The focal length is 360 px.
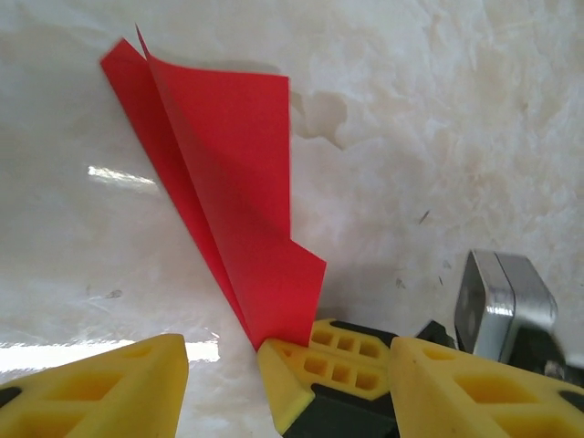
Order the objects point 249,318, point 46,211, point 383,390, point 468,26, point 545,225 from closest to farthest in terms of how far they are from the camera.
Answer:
point 46,211 < point 383,390 < point 249,318 < point 468,26 < point 545,225

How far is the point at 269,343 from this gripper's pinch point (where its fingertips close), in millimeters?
81

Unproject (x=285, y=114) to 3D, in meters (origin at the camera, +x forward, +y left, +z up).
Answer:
(0.175, 0.000, 0.052)

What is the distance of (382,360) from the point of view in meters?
0.164

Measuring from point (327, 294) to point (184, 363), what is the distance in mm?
129

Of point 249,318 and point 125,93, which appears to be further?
point 249,318

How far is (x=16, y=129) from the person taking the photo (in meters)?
0.120

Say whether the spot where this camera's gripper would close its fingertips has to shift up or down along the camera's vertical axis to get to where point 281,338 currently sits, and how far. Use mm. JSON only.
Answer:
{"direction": "down", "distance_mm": 22}

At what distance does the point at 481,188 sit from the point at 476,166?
0.020 m

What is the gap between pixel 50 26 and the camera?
4.72 inches

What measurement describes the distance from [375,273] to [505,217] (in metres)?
0.160

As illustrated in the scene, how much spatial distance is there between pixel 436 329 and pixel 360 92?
13.4 centimetres

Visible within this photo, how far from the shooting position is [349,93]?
195 mm

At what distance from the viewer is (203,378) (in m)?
0.175

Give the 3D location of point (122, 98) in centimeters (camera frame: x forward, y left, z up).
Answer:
(13.5, 6.2, 4.7)

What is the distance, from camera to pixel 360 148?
8.10 inches

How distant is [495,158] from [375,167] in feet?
0.450

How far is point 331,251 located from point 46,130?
14.6 cm

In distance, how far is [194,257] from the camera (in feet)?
0.533

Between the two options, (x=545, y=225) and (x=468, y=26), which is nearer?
(x=468, y=26)

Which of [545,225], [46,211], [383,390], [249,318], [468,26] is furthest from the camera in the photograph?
[545,225]

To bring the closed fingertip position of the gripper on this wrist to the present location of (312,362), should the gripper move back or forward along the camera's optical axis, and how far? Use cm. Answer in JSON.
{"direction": "forward", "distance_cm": 7.0}

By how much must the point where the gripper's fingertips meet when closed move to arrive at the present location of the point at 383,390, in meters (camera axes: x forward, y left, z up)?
(0.056, -0.040, -0.036)

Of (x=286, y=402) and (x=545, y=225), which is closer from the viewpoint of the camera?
(x=286, y=402)

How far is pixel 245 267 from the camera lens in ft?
0.552

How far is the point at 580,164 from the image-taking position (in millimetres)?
382

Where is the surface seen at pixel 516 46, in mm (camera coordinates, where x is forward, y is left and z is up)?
(277, -180, 137)
